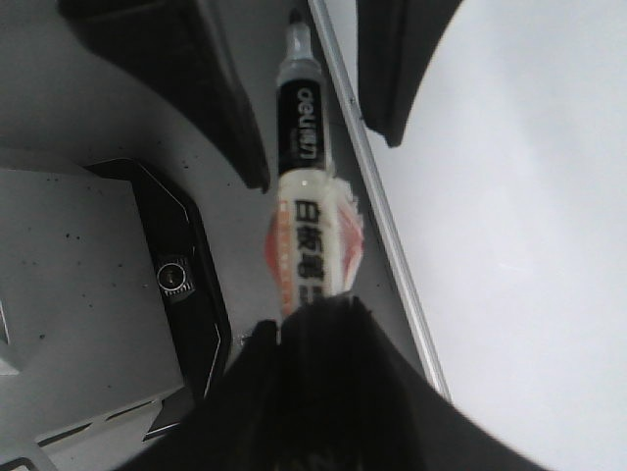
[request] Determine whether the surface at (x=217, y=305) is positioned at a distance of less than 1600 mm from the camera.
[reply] Yep.
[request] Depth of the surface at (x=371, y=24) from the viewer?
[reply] 114 mm from the camera.
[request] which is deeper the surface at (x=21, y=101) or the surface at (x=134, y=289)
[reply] The surface at (x=21, y=101) is the farther one.
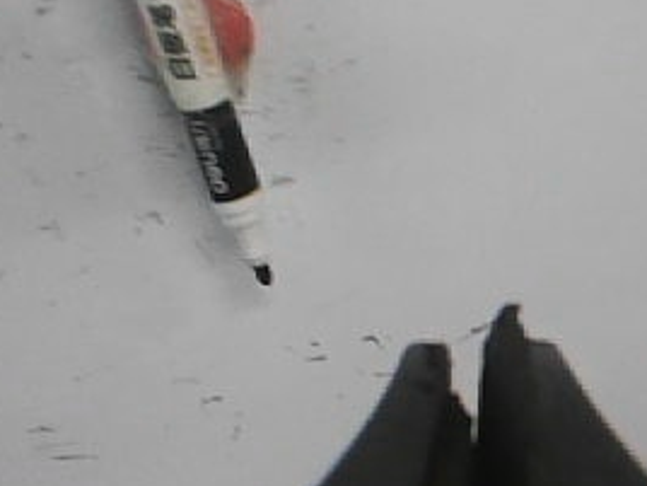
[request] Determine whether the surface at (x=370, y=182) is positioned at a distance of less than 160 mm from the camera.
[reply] Nope.
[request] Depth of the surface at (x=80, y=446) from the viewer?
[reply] 397 mm from the camera.
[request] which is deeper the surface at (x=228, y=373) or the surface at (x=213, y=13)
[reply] The surface at (x=228, y=373) is the farther one.
